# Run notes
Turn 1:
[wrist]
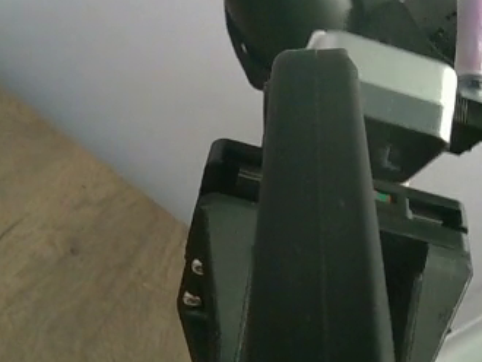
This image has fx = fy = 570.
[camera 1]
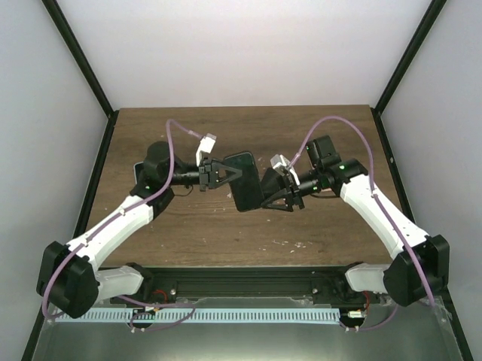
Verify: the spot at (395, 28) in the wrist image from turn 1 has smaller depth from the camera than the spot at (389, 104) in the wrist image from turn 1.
No
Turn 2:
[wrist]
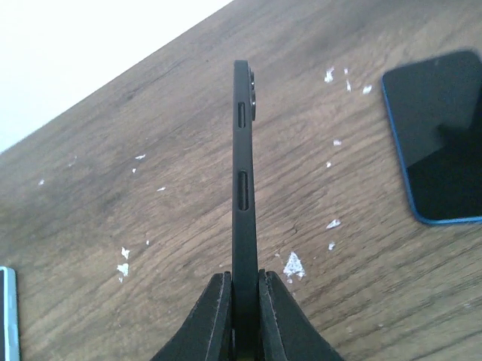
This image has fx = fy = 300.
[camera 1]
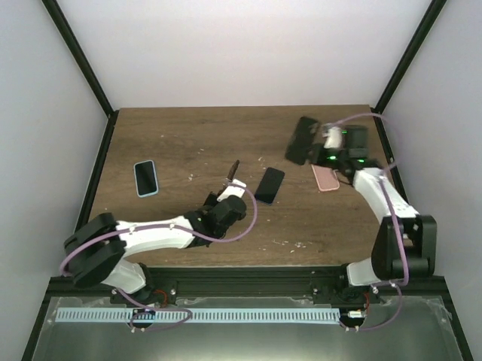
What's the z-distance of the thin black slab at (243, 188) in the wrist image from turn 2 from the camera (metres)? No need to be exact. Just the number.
0.10
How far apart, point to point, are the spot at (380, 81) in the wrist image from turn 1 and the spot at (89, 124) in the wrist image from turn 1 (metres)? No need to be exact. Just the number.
0.66
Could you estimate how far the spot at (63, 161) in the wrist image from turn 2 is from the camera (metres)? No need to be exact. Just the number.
0.43
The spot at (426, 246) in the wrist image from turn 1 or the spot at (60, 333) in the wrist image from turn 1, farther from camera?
spot at (60, 333) in the wrist image from turn 1
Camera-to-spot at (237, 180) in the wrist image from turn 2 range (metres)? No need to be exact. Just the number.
0.10
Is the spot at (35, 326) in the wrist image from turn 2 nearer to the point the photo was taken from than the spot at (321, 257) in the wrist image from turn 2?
No
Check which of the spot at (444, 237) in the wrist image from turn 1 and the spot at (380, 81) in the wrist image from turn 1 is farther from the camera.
spot at (444, 237) in the wrist image from turn 1
